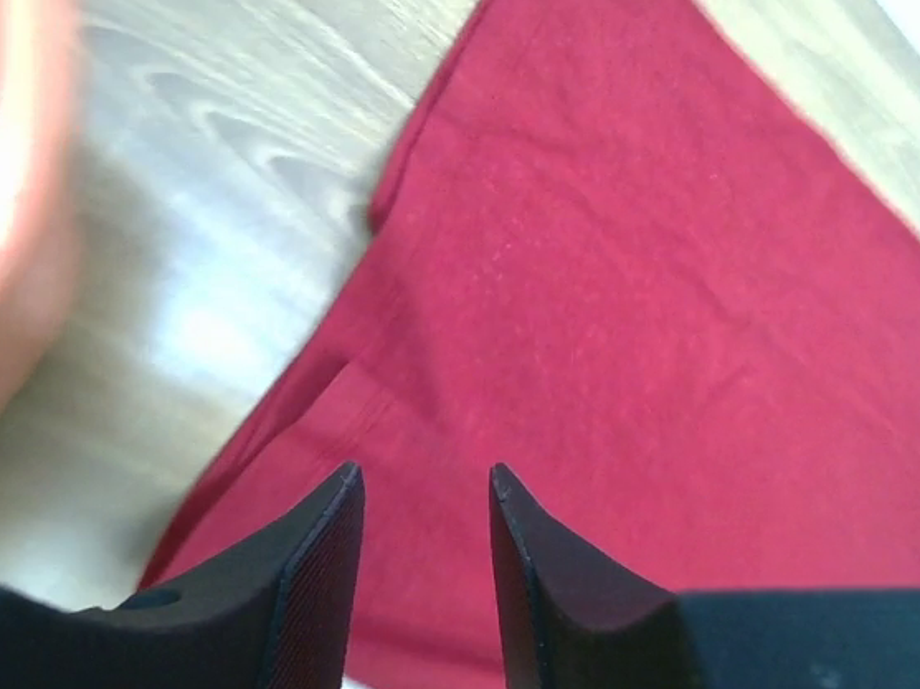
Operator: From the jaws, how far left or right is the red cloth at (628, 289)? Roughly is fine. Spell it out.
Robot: ten centimetres to the right
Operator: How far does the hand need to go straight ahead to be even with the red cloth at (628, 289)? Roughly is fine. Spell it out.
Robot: seventeen centimetres
